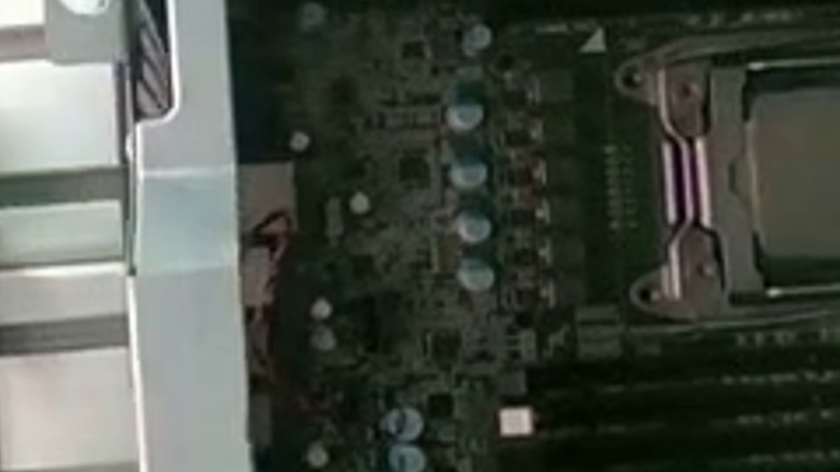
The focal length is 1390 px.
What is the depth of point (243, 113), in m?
0.36
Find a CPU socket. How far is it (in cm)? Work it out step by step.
Pixel: (820, 152)
Edge pixels: (805, 29), (828, 315)
Size in the image = √((828 - 805)² + (315 - 29)²) = 287 px
Real size ≈ 7.4 cm
Distance from the camera = focal length × real size / size in the image = 1390 × 7.4 / 287 = 35.8 cm
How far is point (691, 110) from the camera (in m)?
0.35
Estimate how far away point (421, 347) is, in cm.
35.6
